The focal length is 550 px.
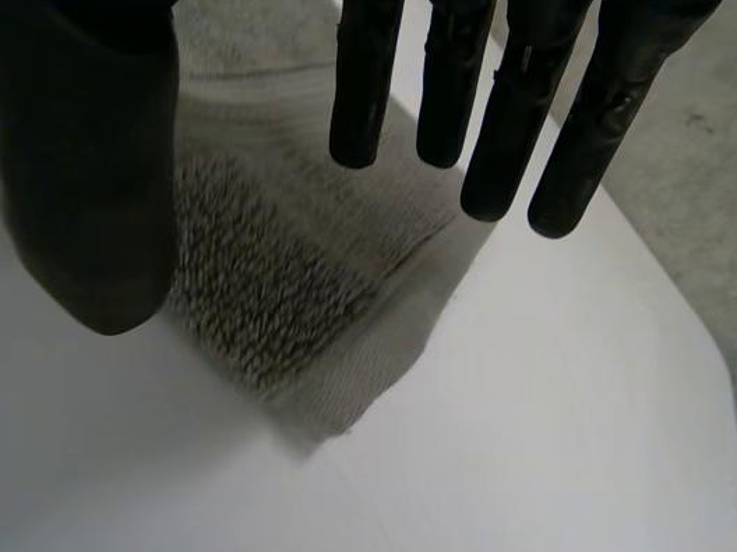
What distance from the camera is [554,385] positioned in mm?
269

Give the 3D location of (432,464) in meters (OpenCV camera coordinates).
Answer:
(0.021, 0.063, 0.181)

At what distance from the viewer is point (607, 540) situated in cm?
23.6

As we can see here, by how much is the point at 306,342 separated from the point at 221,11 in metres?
0.152

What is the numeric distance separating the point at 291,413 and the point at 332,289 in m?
0.053

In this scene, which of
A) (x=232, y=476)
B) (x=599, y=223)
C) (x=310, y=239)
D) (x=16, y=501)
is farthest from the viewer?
(x=599, y=223)

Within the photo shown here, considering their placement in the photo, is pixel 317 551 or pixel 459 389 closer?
pixel 317 551

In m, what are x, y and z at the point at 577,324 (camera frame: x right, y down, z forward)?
(0.125, 0.029, 0.329)

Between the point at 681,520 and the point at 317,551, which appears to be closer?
the point at 317,551

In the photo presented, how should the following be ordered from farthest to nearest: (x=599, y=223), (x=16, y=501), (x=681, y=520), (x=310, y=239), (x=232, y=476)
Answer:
(x=599, y=223) > (x=681, y=520) > (x=310, y=239) > (x=232, y=476) > (x=16, y=501)

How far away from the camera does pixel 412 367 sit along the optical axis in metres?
0.199

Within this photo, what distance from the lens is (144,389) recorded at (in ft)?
0.411

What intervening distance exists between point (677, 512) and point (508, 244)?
177 mm

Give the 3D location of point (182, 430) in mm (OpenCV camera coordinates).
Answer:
(-44, 36, 127)

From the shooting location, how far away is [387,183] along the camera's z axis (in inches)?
9.99

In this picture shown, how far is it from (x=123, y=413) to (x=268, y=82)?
0.513ft

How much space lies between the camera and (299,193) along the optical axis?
0.207 meters

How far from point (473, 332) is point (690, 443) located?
9.37 inches

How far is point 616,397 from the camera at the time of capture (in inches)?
12.51

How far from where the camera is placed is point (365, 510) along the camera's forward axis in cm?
15.2

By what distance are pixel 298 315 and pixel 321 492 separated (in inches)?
2.14

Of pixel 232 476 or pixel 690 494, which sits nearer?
pixel 232 476

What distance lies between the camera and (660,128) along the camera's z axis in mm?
564
